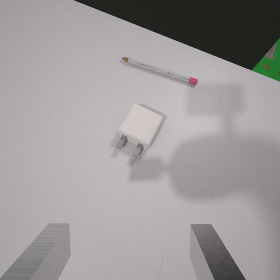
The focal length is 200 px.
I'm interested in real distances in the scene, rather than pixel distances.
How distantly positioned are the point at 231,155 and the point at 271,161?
0.052m

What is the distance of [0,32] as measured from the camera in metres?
0.303

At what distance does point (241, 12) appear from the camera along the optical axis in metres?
0.554

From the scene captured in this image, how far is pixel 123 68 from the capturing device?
295mm

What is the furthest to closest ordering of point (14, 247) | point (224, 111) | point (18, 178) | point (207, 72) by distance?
point (207, 72) > point (224, 111) > point (18, 178) > point (14, 247)

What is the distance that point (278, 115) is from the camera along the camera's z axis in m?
0.284

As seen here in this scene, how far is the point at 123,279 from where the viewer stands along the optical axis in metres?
0.202

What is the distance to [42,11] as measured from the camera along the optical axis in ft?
1.063

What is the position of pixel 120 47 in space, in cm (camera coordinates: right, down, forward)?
(-3.0, -14.1, 30.8)

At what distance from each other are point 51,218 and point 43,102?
14.7cm

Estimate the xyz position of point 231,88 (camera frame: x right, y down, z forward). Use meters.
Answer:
(0.134, -0.076, 0.295)

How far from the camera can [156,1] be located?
24.76 inches

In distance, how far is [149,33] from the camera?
323 mm

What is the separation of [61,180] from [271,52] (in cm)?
154.9

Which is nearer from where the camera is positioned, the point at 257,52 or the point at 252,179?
the point at 252,179

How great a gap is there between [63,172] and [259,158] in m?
0.243

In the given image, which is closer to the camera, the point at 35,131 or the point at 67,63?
the point at 35,131
